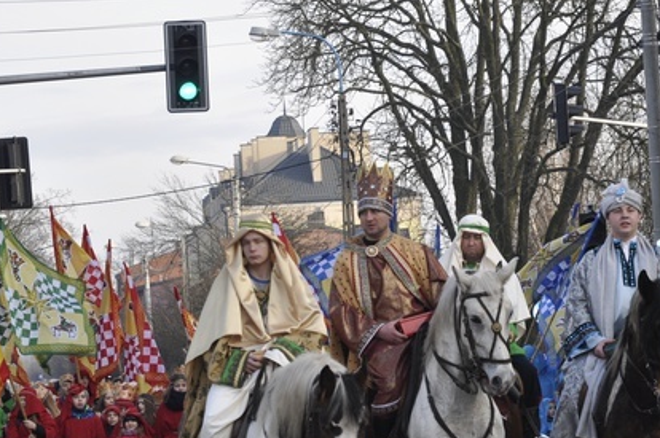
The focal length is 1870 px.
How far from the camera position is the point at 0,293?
25.8m

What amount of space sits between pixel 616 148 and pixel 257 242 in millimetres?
27135

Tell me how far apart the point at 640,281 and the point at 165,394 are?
1421cm

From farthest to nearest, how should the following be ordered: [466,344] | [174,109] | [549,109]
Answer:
1. [549,109]
2. [174,109]
3. [466,344]

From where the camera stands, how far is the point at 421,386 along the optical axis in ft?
35.3

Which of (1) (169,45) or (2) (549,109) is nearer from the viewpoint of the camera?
(1) (169,45)

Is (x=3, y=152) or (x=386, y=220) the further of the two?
(x=3, y=152)

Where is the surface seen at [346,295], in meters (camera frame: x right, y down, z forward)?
(0.10, 0.47, 11.58)

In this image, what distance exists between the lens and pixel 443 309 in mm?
10590

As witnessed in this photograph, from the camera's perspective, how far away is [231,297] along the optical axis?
11.0 m

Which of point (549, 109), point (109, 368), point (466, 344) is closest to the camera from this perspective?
point (466, 344)

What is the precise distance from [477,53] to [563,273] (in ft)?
83.5

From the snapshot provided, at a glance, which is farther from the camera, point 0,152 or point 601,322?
point 0,152

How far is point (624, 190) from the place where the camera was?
11.4 metres

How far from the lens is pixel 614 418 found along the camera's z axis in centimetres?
1066

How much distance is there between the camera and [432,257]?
11.6 metres

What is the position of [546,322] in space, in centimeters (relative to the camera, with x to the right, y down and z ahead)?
(242, 116, 2091)

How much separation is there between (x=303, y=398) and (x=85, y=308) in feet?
54.5

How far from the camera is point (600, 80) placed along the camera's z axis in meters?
42.8

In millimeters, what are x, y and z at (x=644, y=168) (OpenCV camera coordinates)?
(6298, -1024, 37245)

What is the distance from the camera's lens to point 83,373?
26.7 m

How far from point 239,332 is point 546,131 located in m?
33.1

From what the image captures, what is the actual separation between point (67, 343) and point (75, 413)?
294 centimetres
